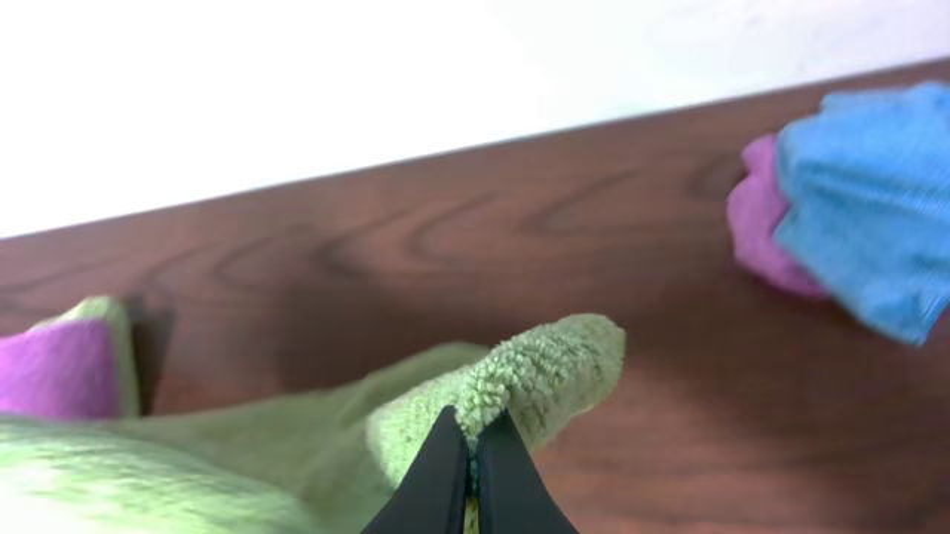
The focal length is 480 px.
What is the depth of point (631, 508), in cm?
28.1
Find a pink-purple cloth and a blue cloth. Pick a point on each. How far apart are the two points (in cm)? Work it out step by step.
Pink-purple cloth: at (757, 205), depth: about 33.7 cm
Blue cloth: at (863, 165), depth: about 28.8 cm
Difference across the image: about 3.9 cm
Depth difference = 33.7 - 28.8 = 4.9 cm
Total distance = sqrt(difference across the image^2 + depth difference^2) = sqrt(3.9^2 + 4.9^2) = 6.3 cm
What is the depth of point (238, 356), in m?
0.415
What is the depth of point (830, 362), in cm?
29.3
